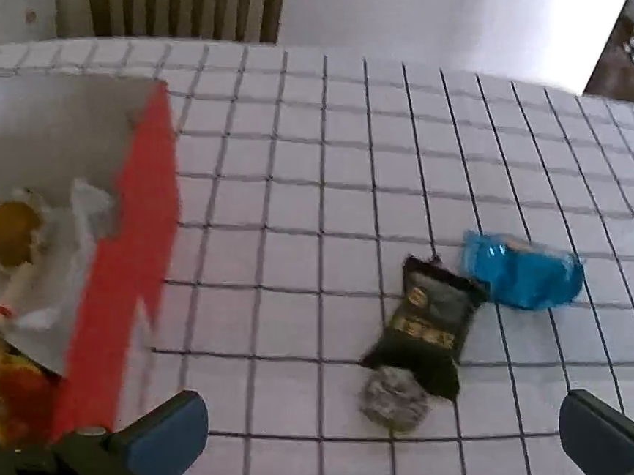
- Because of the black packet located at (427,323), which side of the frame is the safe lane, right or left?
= left
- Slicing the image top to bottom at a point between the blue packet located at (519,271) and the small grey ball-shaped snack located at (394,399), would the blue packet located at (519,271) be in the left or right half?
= right
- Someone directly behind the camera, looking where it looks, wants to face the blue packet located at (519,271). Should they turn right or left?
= right
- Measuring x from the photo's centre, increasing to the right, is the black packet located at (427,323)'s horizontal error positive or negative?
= positive
